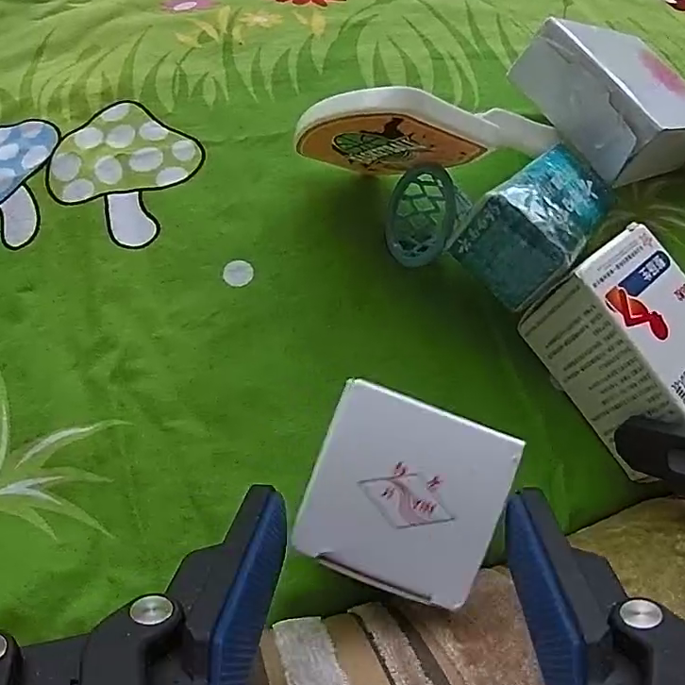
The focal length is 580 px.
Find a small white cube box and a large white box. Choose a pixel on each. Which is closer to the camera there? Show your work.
Small white cube box: pixel (411, 498), depth ≈ 11.1 cm
Large white box: pixel (619, 97), depth ≈ 18.7 cm
Comparison: 11.1 < 18.7
Closer: small white cube box
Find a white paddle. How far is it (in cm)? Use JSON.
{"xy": [392, 133], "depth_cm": 15.9}
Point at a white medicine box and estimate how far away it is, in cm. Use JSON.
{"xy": [639, 345], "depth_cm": 15.4}
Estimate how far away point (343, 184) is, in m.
0.204
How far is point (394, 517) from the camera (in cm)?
11.0
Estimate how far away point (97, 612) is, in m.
0.127
